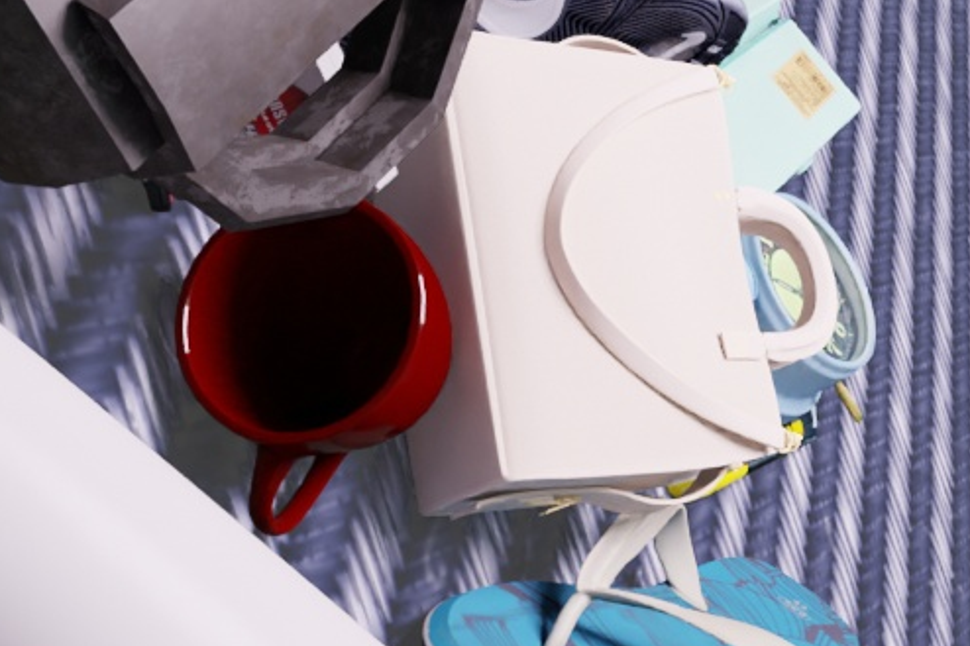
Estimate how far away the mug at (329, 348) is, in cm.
62.4
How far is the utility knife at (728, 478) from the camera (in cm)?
92.2
